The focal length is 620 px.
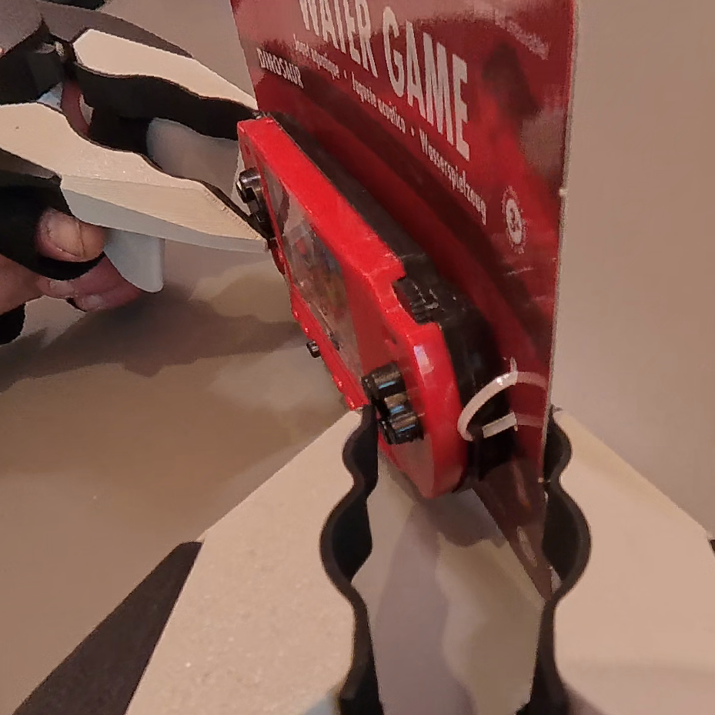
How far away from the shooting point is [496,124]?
106mm

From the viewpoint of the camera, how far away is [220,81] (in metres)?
0.275

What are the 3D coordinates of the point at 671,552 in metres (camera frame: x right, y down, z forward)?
(0.046, 0.029, 0.081)

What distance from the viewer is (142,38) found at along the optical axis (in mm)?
291

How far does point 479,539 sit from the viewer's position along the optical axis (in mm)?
184

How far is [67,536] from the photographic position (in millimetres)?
271

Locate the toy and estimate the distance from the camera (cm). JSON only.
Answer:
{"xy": [360, 276], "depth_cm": 14.7}

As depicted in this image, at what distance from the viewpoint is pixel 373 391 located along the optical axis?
14.2cm

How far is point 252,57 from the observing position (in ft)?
0.780

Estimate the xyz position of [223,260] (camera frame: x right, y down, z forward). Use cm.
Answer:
(-6.6, -4.5, 35.9)

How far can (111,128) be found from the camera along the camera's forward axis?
29.4 cm
